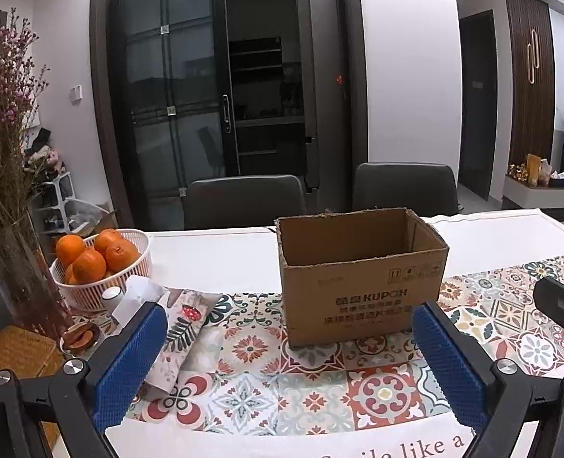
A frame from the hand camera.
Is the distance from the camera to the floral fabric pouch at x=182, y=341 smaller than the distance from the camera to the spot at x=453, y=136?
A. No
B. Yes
B. Yes
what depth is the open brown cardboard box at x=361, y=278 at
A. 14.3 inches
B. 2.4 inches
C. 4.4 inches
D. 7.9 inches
A. 14.3 inches
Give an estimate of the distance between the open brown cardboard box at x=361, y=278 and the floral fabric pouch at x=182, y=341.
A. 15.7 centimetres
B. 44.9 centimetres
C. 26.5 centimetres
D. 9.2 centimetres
C. 26.5 centimetres
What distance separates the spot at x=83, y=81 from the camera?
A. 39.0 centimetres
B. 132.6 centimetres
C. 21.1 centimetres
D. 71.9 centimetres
B. 132.6 centimetres
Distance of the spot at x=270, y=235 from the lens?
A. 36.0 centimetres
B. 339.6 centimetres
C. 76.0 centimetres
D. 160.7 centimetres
C. 76.0 centimetres
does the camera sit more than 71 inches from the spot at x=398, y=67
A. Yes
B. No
B. No
